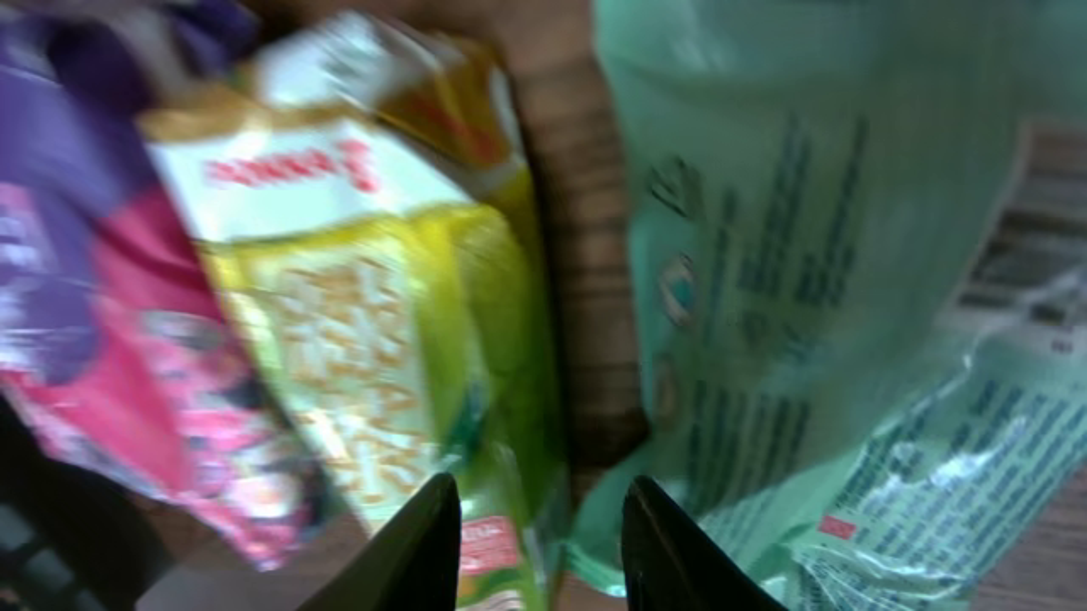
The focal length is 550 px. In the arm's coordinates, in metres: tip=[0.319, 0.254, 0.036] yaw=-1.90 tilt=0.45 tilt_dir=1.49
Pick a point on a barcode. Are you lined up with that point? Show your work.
Barcode: pixel (1028, 274)
Going straight down, the gripper lands at: (617, 367)
Error right in the image ≈ 0.064 m
Error up in the image ≈ 0.040 m
Image right, in the arm's axes = (cos(yaw), sin(yaw)) = (cos(-1.90), sin(-1.90)) = (-0.323, -0.946)
Image up, in the arm's axes = (-sin(yaw), cos(yaw)) = (0.946, -0.323)
Move = error right × image right + error up × image up = 0.064 × (-0.323, -0.946) + 0.040 × (0.946, -0.323) = (0.017, -0.073) m
New position = tip + move = (0.319, 0.254) + (0.017, -0.073) = (0.336, 0.181) m
Length of the move = √(0.017² + (-0.073)²) = 0.075 m
Lined up (within 0.02 m)? 0.075 ≥ 0.02, so no
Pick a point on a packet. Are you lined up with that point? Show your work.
Packet: pixel (342, 160)
Going straight down, the gripper lands at: (617, 367)
Error right in the image ≈ -0.038 m
Error up in the image ≈ 0.053 m
Image right, in the arm's axes = (cos(yaw), sin(yaw)) = (cos(-1.90), sin(-1.90)) = (-0.323, -0.946)
Image up, in the arm's axes = (-sin(yaw), cos(yaw)) = (0.946, -0.323)
Move = error right × image right + error up × image up = -0.038 × (-0.323, -0.946) + 0.053 × (0.946, -0.323) = (0.062, 0.019) m
New position = tip + move = (0.319, 0.254) + (0.062, 0.019) = (0.381, 0.273) m
Length of the move = √(0.062² + 0.019²) = 0.065 m
Lined up (within 0.02 m)? 0.065 ≥ 0.02, so no
